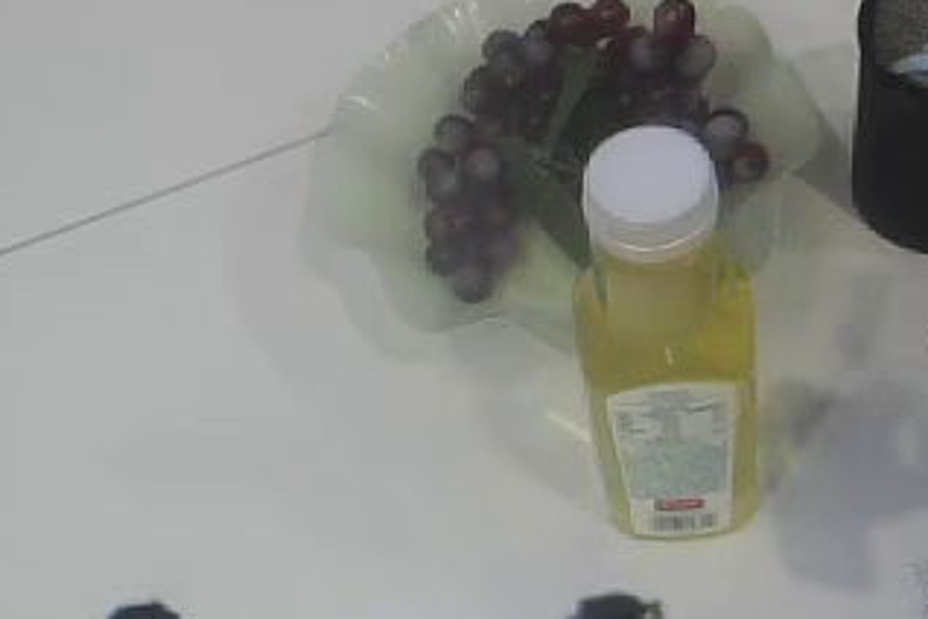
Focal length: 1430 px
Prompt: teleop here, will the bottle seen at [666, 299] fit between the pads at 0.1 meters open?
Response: yes

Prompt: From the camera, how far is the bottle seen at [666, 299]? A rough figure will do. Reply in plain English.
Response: The bottle seen at [666, 299] lies at roughly 45 centimeters from the camera.

